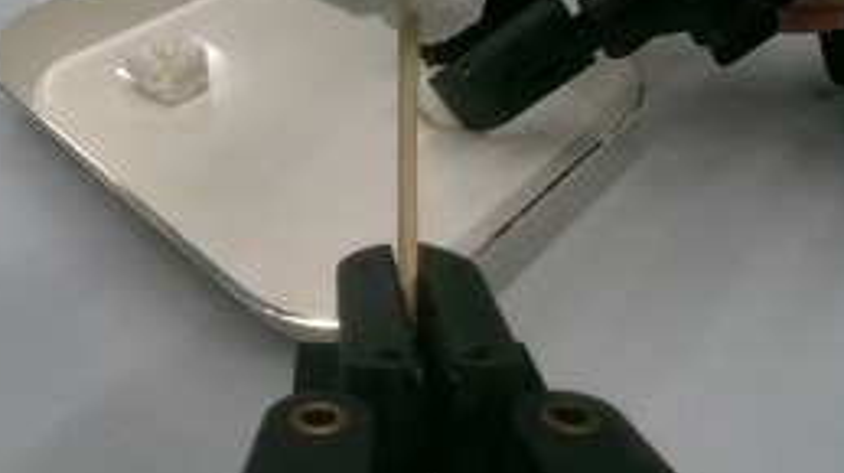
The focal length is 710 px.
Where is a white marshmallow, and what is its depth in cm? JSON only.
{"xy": [164, 60], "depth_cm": 20.4}
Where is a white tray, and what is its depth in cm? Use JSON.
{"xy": [252, 171], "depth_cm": 19.4}
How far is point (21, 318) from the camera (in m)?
0.162
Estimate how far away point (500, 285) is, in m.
0.178
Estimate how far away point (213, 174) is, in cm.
19.3
